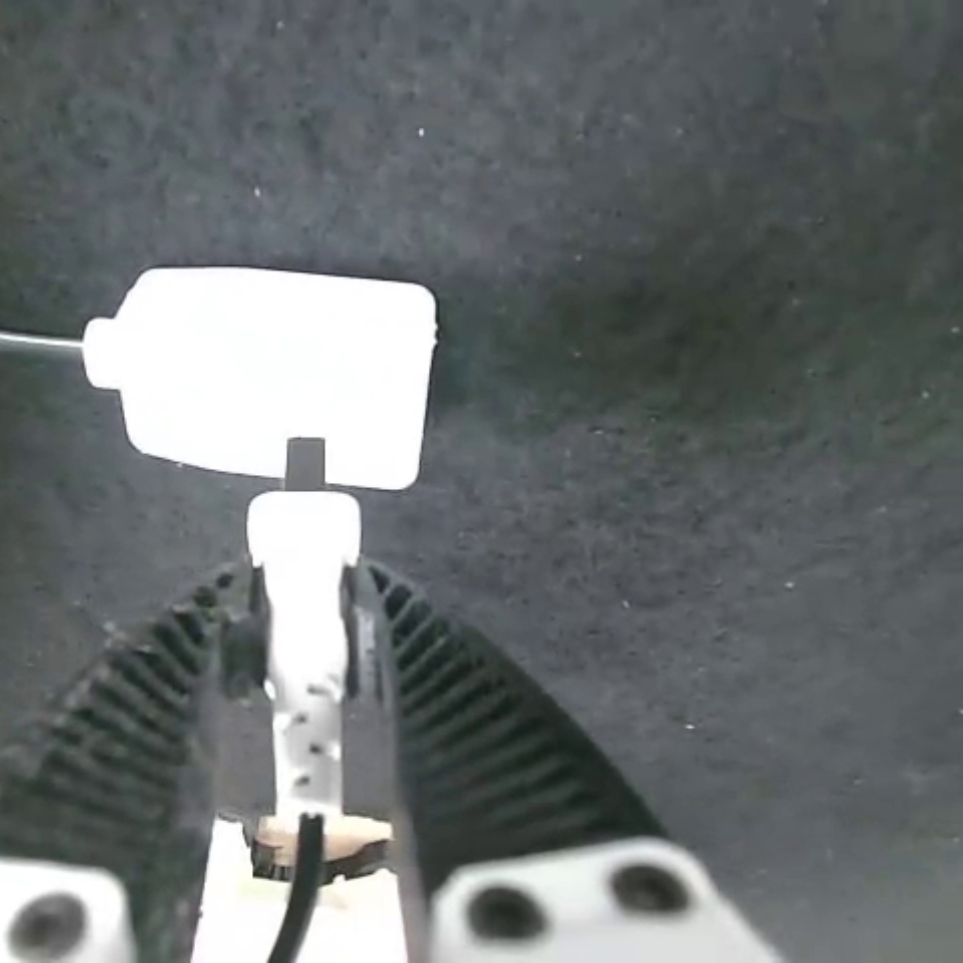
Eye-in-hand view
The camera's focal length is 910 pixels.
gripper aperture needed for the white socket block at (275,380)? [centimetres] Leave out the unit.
3.3

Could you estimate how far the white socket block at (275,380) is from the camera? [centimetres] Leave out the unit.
13.9

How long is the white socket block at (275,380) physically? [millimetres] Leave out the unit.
55

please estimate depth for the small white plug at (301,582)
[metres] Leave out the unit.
0.129

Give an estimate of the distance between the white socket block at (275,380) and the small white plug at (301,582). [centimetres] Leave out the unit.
3.2

